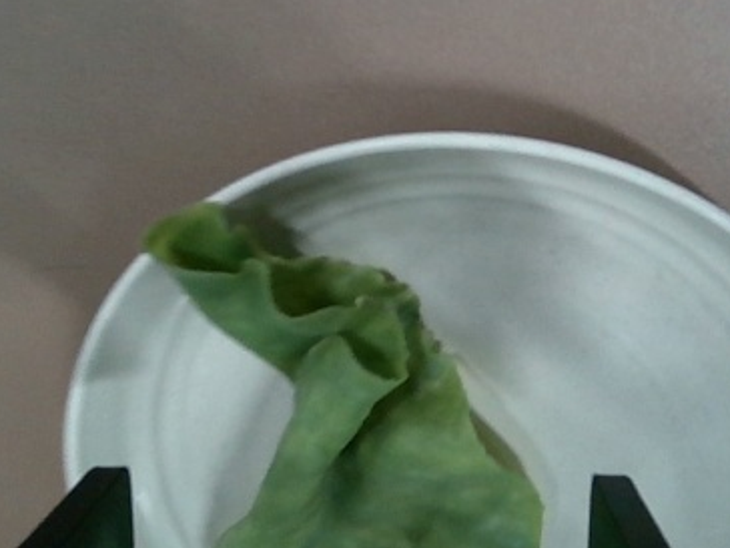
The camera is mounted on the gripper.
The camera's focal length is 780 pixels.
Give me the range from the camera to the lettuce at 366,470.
17.7 cm

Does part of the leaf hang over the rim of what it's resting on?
Yes, at its upper left end.

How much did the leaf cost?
Can't tell from the photo.

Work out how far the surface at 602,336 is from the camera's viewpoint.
18.3 cm

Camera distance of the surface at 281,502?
17.6 cm

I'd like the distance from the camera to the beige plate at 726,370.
17.8 cm

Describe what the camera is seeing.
A crumpled green lettuce leaf lies on a round, whitish plate, with one end poking over the rim. The plate sits on a plain brownish surface. Two dark gripper tips show at the bottom left and bottom right.

